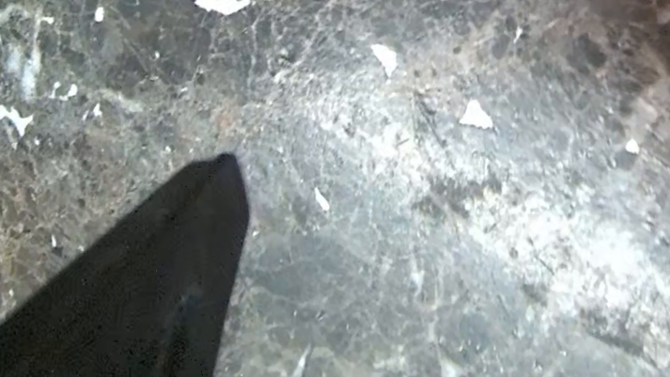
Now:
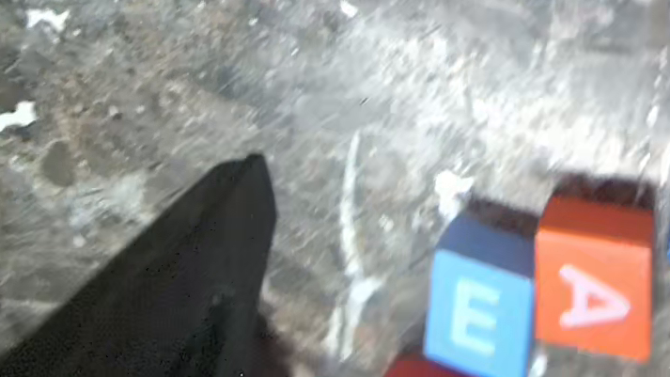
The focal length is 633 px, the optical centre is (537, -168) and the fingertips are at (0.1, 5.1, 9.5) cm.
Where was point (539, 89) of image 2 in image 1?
[523, 367]
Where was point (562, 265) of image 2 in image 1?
out of view
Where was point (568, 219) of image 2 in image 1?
out of view
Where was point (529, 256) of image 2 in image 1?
out of view
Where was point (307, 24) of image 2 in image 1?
[275, 205]
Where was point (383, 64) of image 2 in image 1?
[349, 278]
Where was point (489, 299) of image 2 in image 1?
out of view
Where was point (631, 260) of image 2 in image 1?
out of view
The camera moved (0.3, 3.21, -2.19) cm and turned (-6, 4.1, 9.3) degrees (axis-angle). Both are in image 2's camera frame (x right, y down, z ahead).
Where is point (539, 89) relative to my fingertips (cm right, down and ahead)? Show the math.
Same point in image 1: (523, 367)
Lens distortion: small
Without the rotation = (523, 367) rotated by (6, -4.1, -9.3) degrees = (556, 261)
Disparity in y = 261 - 89 = 172 px
Pixels from centre = 261 - (-168) = 429 px
Depth = (focal length * move down - pixels from centre * move ahead) / disparity = (633 * 3.21 - 429 * (-2.19)) / 172 = (2031.93 - (-939.51)) / 172 = 2971.44 / 172 = 17.3 cm
Right of the camera ≈ 0.1 cm
Down from the camera ≈ 6.5 cm
Offset = (right, down, depth) - fingertips = (0.1, 6.5, 17.3) - (0.1, 5.1, 9.5) = (0.0, 1.4, 7.8) cm
Between the fingers? no
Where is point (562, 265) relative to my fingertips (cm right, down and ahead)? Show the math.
Same point in image 1: out of view, so can't triangulate
Depth ≈ 16.7 cm
Right of the camera ≈ 0.7 cm
Down from the camera ≈ 10.6 cm
Offset = (right, down, depth) - fingertips = (0.7, 10.6, 16.7) - (0.1, 5.1, 9.5) = (0.6, 5.5, 7.2) cm
Between the fingers? no
